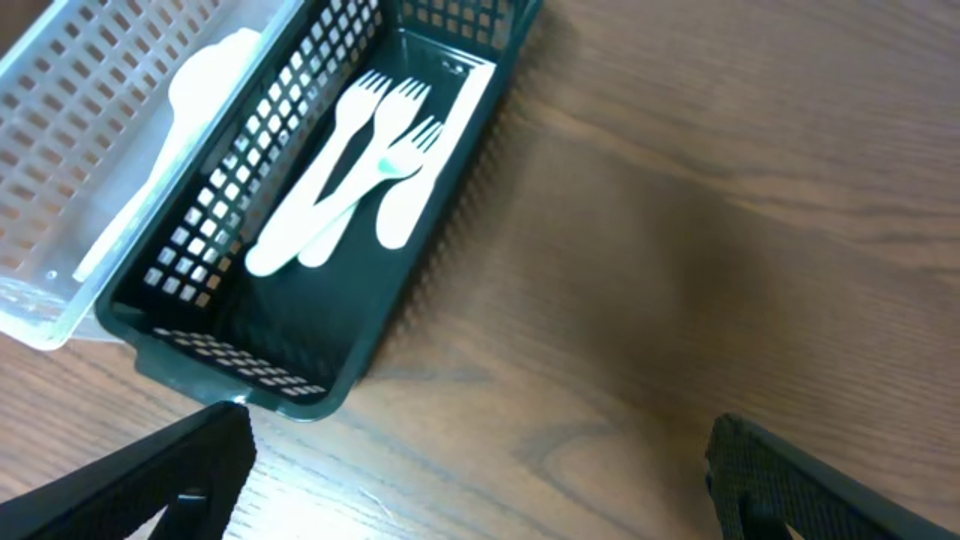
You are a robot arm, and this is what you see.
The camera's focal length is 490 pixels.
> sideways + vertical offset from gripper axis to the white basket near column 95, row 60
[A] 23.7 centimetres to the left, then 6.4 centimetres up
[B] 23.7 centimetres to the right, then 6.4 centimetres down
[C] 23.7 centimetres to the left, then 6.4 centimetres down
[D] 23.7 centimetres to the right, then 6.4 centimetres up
[A]
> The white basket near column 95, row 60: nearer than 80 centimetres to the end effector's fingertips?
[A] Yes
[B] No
[A]
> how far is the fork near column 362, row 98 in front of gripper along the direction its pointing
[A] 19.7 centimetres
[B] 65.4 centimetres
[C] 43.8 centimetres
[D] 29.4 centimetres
[D]
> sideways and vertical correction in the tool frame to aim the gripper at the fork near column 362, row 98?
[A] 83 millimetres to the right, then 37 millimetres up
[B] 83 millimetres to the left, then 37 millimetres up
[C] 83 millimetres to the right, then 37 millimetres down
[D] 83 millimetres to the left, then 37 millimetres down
[B]
